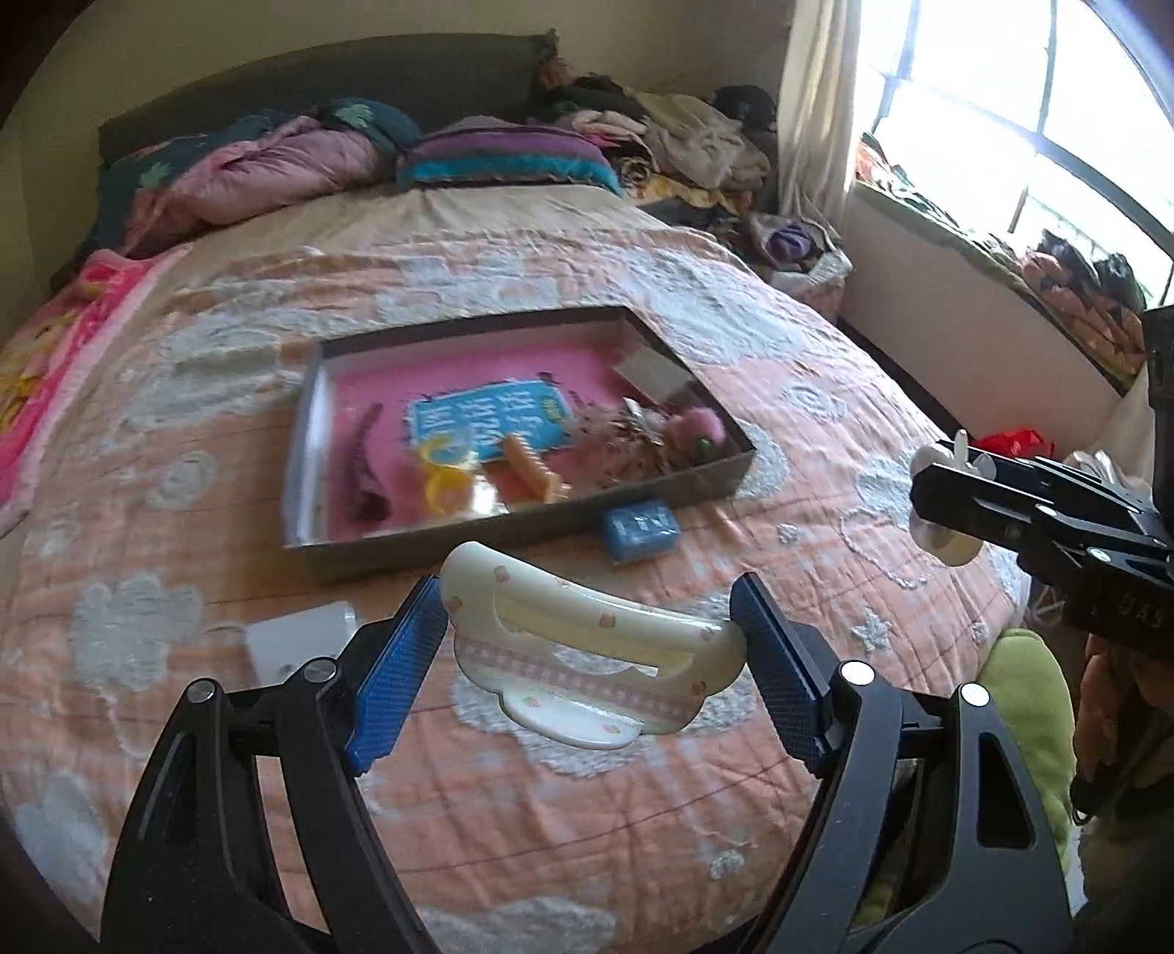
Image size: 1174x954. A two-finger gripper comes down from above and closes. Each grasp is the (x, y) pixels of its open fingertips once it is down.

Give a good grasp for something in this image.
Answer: [[343, 469], [385, 461]]

